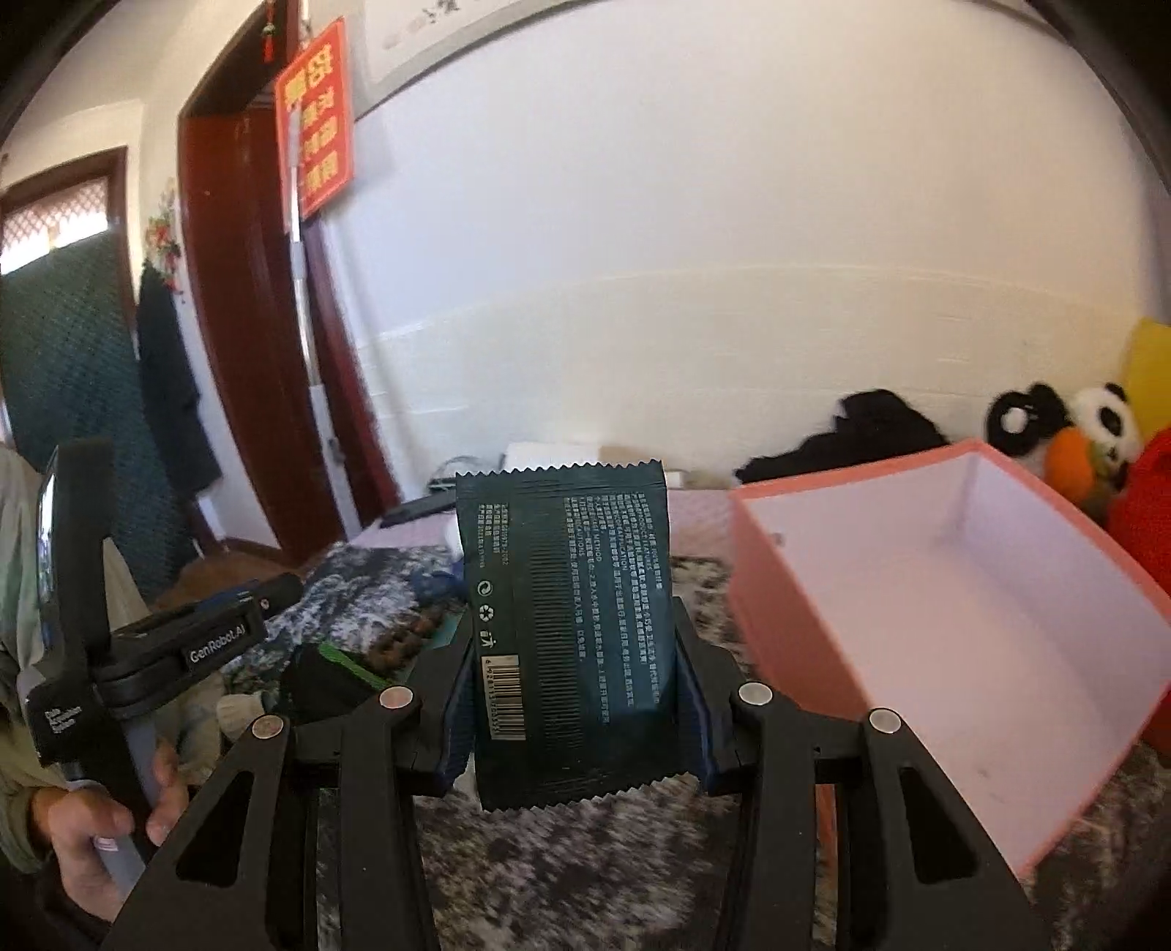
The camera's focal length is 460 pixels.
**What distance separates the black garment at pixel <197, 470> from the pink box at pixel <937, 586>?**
Straight-line distance, the black garment at pixel <197, 470> to the pink box at pixel <937, 586>: 246.5 centimeters.

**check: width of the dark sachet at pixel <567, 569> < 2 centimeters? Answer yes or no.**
No

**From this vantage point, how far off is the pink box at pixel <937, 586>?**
The camera sees the pink box at pixel <937, 586> at a depth of 34.0 centimeters.

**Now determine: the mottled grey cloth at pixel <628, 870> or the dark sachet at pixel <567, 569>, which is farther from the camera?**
Of the mottled grey cloth at pixel <628, 870> and the dark sachet at pixel <567, 569>, the more remote from the camera is the mottled grey cloth.

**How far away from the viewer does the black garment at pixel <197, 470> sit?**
The black garment at pixel <197, 470> is at a depth of 161.4 centimeters.

